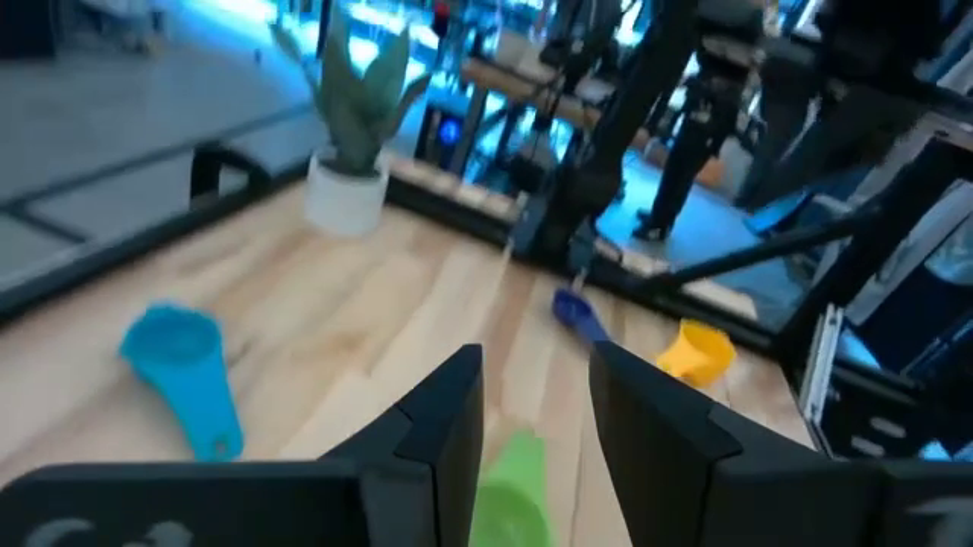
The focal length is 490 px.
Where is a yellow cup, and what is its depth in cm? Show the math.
Pixel: (697, 357)
Edges: (675, 339), (724, 372)
Span in the image = sqrt((724 - 675)^2 + (372 - 339)^2) = 59 px
Actual span ≈ 6.9 cm
Distance from the camera = focal length * actual span / span in the image = 490 * 6.9 / 59 = 57.3 cm
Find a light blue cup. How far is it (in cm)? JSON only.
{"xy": [171, 350], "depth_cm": 36.9}
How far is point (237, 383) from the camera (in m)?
0.396
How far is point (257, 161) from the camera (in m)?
0.616
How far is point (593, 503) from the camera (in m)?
0.405
